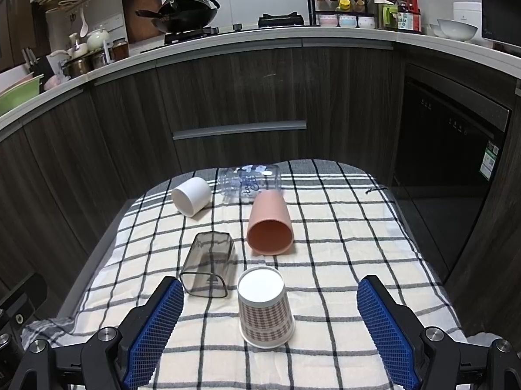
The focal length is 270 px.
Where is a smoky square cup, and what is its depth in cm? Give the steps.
Location: (208, 268)
Opposite edges: (185, 261), (235, 268)
Apparent size = √((235 - 185)² + (268 - 261)²) = 50 px
True size ≈ 8.3 cm
Distance from the camera = focal length × true size / apparent size = 270 × 8.3 / 50 = 44.8 cm
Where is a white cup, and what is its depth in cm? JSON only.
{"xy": [191, 195], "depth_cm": 51.1}
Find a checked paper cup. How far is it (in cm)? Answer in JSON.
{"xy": [266, 308], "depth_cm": 26.8}
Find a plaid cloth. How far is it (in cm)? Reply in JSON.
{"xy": [331, 366], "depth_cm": 28.0}
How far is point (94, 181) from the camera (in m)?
1.080
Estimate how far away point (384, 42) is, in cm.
82.3
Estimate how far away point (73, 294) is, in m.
0.888
